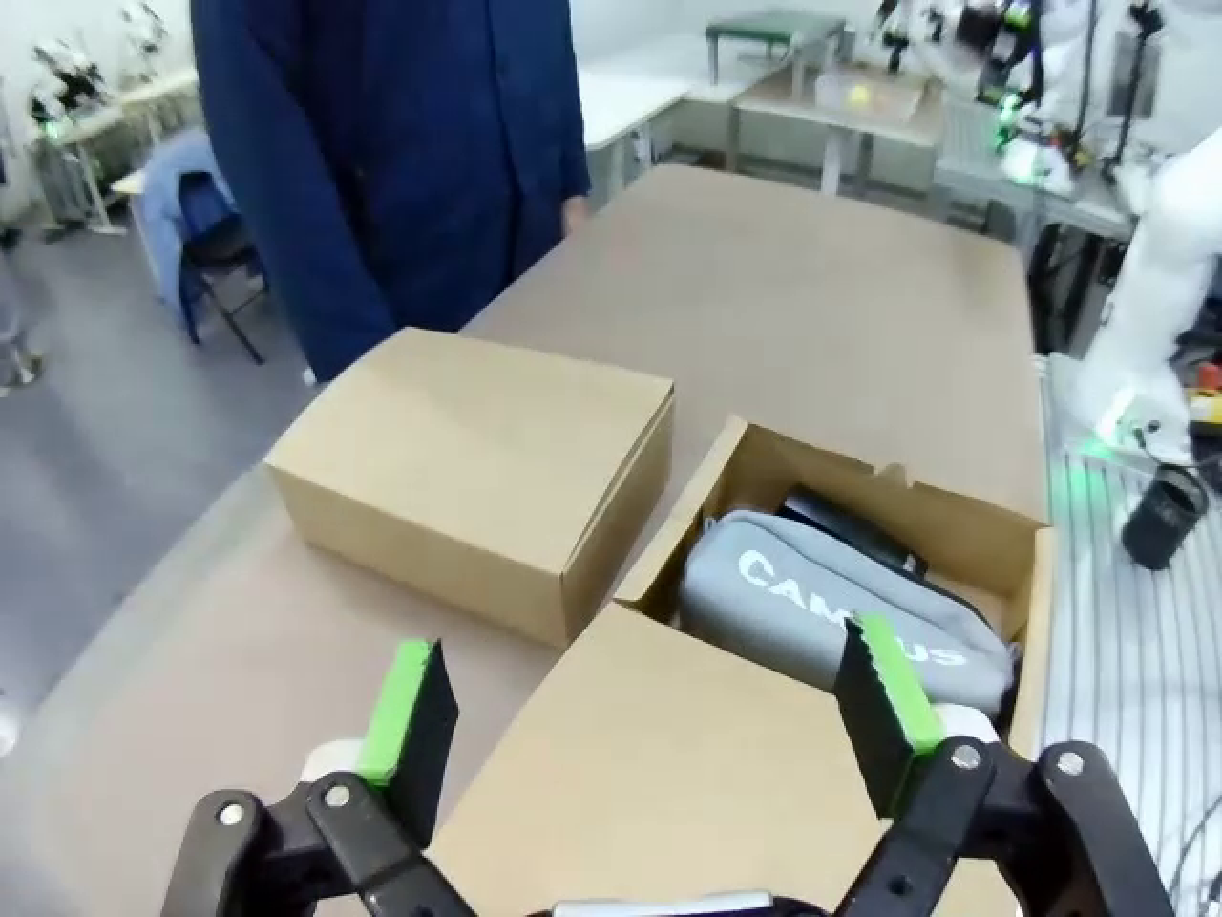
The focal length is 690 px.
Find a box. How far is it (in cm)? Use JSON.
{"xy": [482, 472], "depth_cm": 42.4}
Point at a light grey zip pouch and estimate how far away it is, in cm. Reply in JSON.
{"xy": [770, 591], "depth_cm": 38.8}
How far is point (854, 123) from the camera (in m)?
1.657
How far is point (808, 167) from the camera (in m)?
2.420
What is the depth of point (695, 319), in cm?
73.0
